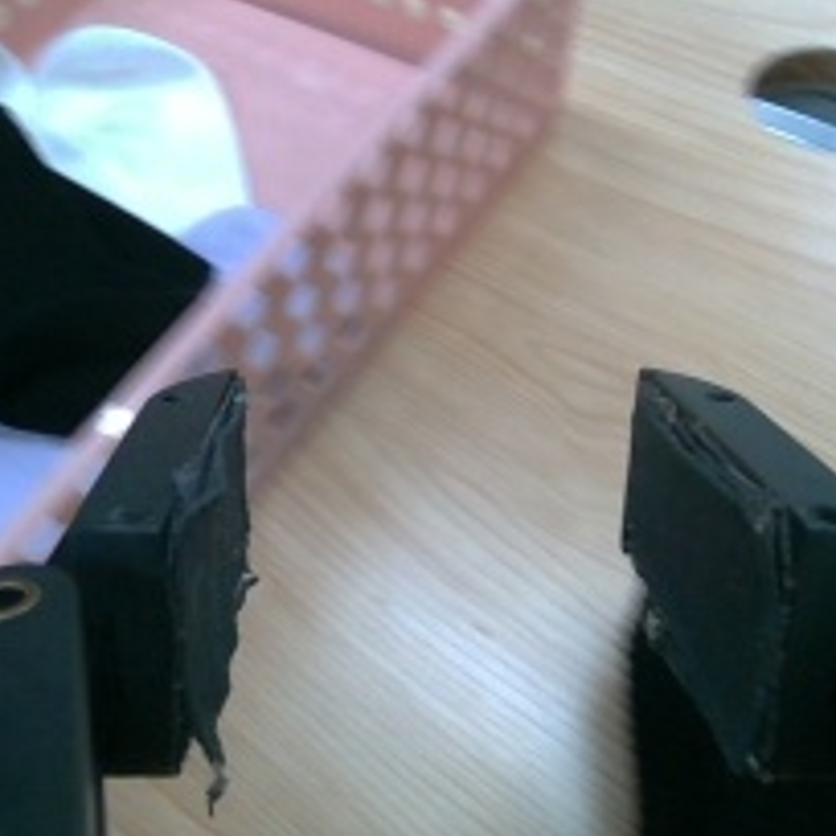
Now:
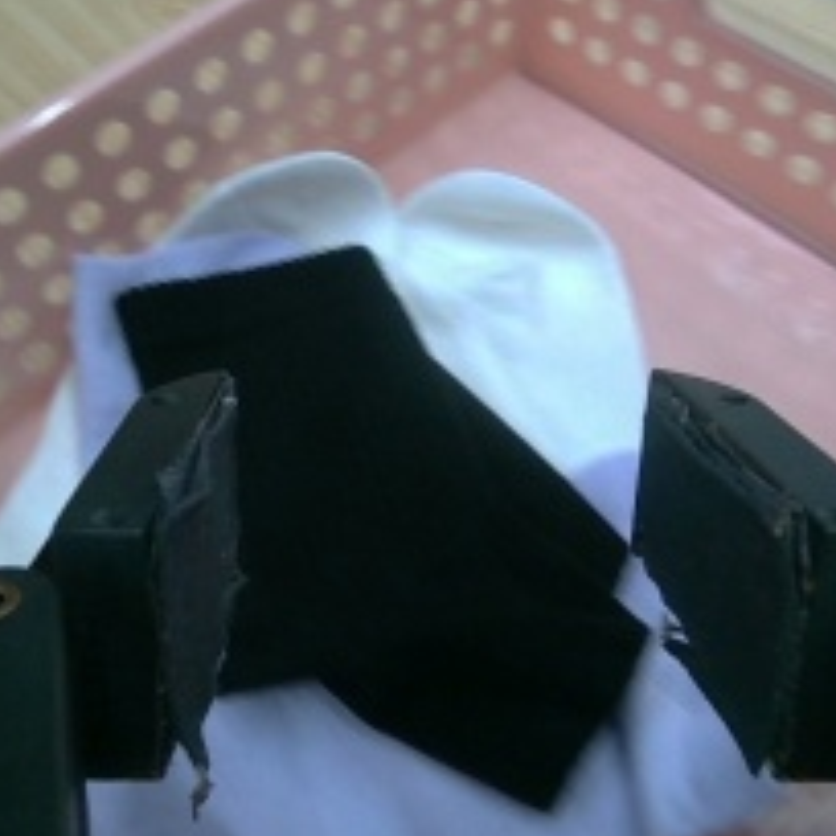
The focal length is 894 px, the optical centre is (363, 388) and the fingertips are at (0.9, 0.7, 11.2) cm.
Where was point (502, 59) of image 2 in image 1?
out of view
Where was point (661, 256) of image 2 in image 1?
[257, 75]
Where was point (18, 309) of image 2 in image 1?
out of view
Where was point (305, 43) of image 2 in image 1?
out of view
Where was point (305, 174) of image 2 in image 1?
out of view
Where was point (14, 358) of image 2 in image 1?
out of view
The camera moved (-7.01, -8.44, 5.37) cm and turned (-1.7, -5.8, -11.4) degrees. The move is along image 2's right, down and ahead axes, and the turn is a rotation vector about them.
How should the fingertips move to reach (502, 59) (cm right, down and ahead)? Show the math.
Match in image 1: out of view, so can't triangulate
Depth by eye: about 29.8 cm
Right of the camera = (x - centre x) * depth / focal length = (502 - 363) * 29.8 / 894 = 4.6 cm
Down from the camera = (y - centre y) * depth / focal length = (59 - 388) * 29.8 / 894 = -11.0 cm
From the fingertips = (right, down, depth) - fingertips = (4.6, -11.0, 29.8) - (0.9, 0.7, 11.2) = (3.7, -11.7, 18.6) cm
If I closed now, would that point be between the fingertips? no
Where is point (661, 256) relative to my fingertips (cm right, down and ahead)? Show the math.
Match in image 1: (257, 75)
Lens distortion: small
Without the rotation = (257, 75) rotated by (1.7, 5.8, 11.4) degrees = (414, 40)
Disparity in x = 414 - 661 = -247 px
Pixels from centre = 414 - 363 = 51 px
Depth = (focal length * move right - pixels from centre * move ahead) / disparity = (894 * (-7.01) - 51 * 5.37) / (-247) = (-6266.94 - 273.87) / (-247) = -6540.81 / (-247) = 26.5 cm
Right of the camera = (x - centre x) * depth / focal length = (661 - 363) * 26.5 / 894 = 8.8 cm
Down from the camera = (y - centre y) * depth / focal length = (256 - 388) * 26.5 / 894 = -3.9 cm
From the fingertips = (right, down, depth) - fingertips = (8.8, -3.9, 26.5) - (0.9, 0.7, 11.2) = (7.9, -4.6, 15.3) cm
If I closed now, would that point be between the fingertips? no
